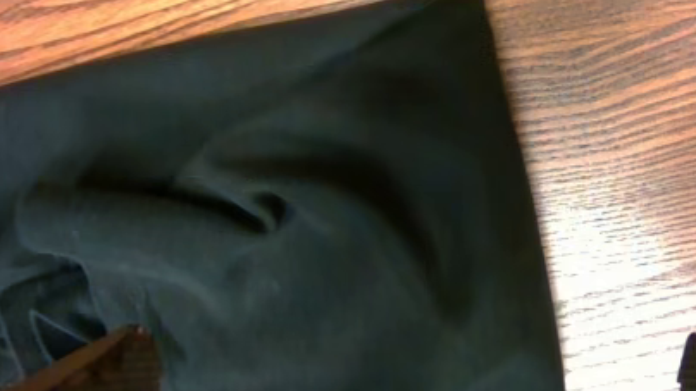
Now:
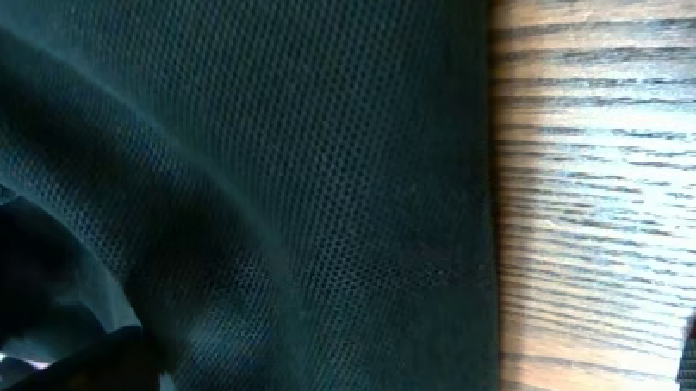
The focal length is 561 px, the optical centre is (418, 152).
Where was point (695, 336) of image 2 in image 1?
on the gripper
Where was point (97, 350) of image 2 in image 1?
on the gripper
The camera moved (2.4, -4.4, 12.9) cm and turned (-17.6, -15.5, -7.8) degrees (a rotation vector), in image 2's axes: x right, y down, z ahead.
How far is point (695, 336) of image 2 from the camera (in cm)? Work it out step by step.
Match in image 1: it moves with the camera, so can't triangulate
Estimated depth ≈ 9.1 cm
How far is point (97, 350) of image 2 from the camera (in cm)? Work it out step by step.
Match in image 1: it moves with the camera, so can't triangulate
Estimated depth ≈ 8.0 cm
